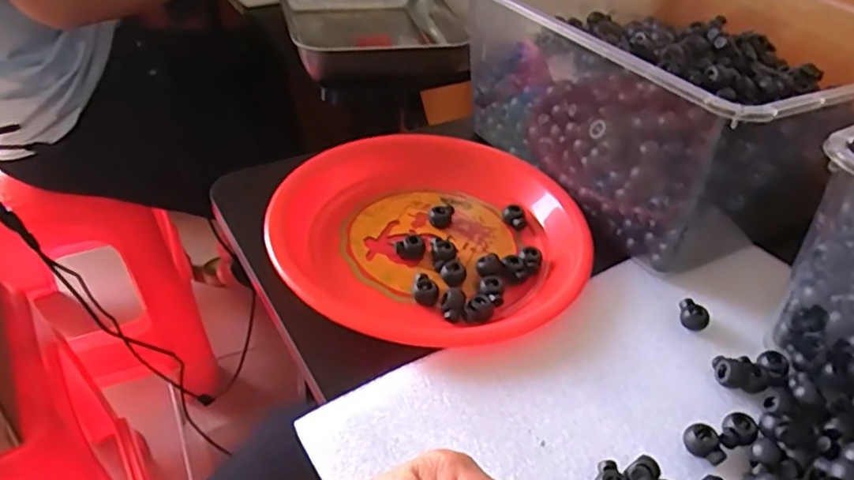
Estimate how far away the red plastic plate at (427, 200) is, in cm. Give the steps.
Edges: (264, 239), (593, 241)
Physical span ≈ 24.5 cm
Span in pixels = √((593 − 264)² + (241 − 239)²) = 329 px
Focal length ≈ 610 px
Depth = focal length × physical span / span in pixels = 610 × 24.5 / 329 = 45.4 cm
